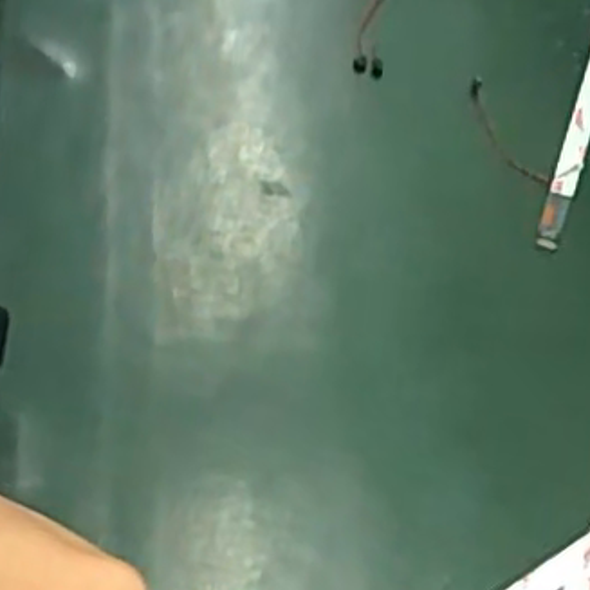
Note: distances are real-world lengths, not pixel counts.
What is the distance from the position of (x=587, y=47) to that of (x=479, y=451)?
0.167 meters

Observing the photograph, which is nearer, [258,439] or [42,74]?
[258,439]

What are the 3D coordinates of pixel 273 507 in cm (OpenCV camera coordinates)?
(-0.6, 5.8, 30.1)

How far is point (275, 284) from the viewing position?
34.4 cm

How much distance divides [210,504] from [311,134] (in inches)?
5.48

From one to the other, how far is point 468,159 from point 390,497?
125 mm

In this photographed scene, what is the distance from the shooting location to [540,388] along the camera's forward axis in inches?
13.03

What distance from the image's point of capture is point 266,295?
342 millimetres

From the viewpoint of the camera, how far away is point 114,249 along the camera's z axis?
34.2cm

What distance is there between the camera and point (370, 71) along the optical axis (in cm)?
39.1

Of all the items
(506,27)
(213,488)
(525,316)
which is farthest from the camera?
(506,27)

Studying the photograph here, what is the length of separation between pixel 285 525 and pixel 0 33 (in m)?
0.198

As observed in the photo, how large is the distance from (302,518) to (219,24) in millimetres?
188

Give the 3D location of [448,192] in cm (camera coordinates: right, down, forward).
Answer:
(5.1, -3.4, 36.9)

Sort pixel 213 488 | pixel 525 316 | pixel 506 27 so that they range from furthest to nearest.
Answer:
pixel 506 27
pixel 525 316
pixel 213 488

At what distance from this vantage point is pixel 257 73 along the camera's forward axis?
386mm

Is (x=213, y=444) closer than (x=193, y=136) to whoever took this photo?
Yes

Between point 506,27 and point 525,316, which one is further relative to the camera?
point 506,27

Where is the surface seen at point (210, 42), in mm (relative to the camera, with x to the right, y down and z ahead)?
(-30, -90, 392)

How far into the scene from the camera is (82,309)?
327 mm

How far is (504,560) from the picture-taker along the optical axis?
30.0 cm

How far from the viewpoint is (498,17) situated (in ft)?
1.341
